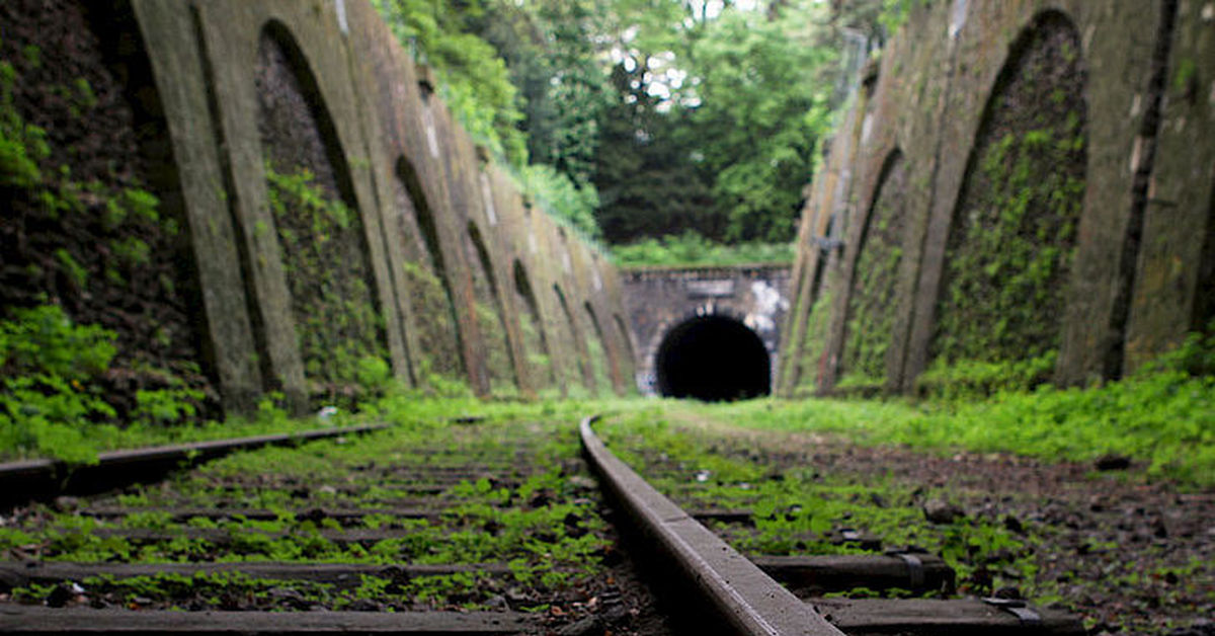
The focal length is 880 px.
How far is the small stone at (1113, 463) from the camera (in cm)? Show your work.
Endpoints: (1093, 463), (1132, 462)
True size: about 25.6 cm
Size in pixels = sqrt((1132 - 1093)^2 + (463 - 462)^2) = 39 px
Distance from the camera = focal length * true size / size in pixels = 880 * 25.6 / 39 = 577.6 cm
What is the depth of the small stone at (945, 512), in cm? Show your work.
Endpoints: (922, 512), (965, 512)
True size: about 18.3 cm
Size in pixels = 965 - 922 = 43 px
Distance from the camera = focal length * true size / size in pixels = 880 * 18.3 / 43 = 374.5 cm
